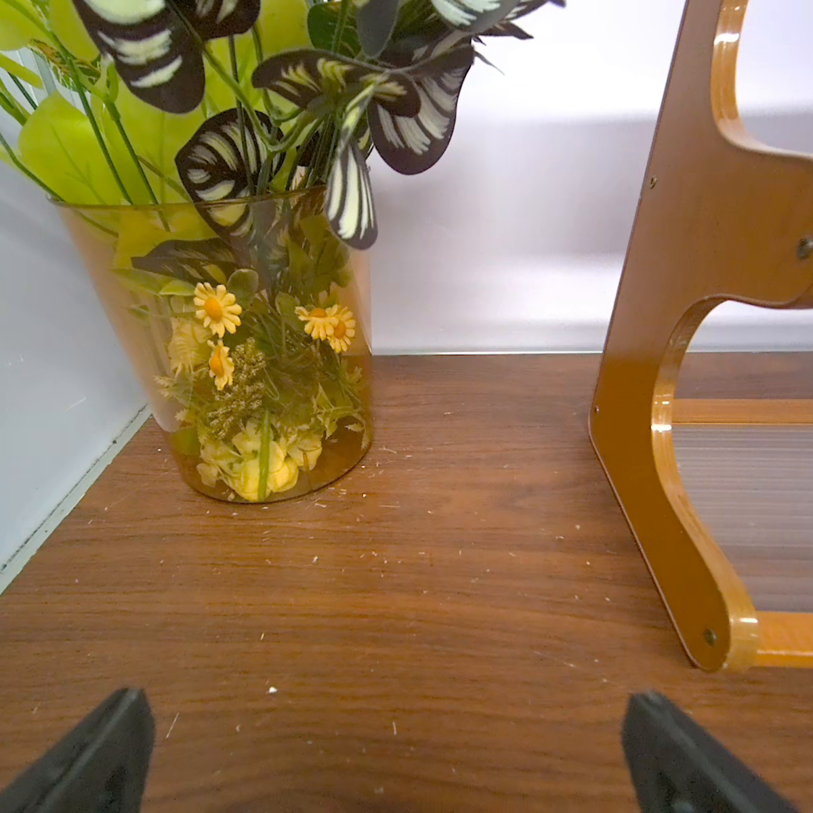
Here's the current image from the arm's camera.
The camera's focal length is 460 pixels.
Input: Along the gripper's pointing direction, how far is the fingertip plane from the vase @ (x=230, y=286)? Answer in millimeters. Just the number.
Output: 170
Input: In this wrist-cam shot, should you move up or down to point straight at the vase @ (x=230, y=286)?
Output: up
Input: Does the end effector have to travel left to line up with the vase @ (x=230, y=286)? Return a boolean.
Output: True
